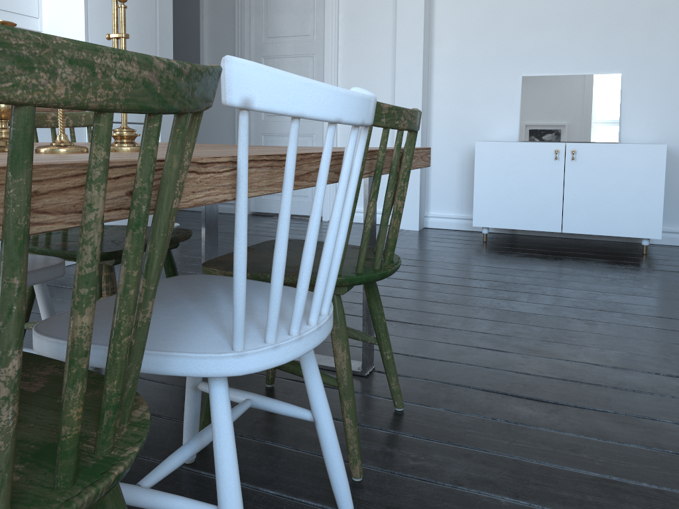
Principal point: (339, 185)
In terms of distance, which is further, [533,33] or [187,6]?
[187,6]

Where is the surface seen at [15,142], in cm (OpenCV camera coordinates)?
(-22, -3, 39)

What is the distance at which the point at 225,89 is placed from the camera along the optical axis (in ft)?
2.37

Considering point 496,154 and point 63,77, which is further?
point 496,154

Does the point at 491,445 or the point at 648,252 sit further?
the point at 648,252

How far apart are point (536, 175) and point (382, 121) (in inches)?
121

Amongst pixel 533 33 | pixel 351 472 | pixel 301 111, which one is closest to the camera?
pixel 301 111

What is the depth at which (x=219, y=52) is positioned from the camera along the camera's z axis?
5556mm

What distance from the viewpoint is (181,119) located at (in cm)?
58

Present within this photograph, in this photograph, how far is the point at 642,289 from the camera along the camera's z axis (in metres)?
2.94

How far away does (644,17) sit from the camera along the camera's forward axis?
4.20m

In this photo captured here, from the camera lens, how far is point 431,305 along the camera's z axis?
261cm

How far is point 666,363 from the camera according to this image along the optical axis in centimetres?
196

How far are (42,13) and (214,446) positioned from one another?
10.7ft

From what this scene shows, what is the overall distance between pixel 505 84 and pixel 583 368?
3.06m

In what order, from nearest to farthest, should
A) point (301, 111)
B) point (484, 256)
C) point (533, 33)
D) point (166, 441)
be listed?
point (301, 111)
point (166, 441)
point (484, 256)
point (533, 33)

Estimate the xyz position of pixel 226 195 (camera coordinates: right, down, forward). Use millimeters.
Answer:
(-153, 14, 788)

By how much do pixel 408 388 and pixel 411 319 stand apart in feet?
2.21

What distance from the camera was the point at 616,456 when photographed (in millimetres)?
1387

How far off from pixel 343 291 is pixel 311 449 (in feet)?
1.36

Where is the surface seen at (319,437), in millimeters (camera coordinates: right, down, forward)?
(-39, 488, 1130)

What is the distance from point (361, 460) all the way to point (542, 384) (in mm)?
770

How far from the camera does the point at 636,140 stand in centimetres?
426
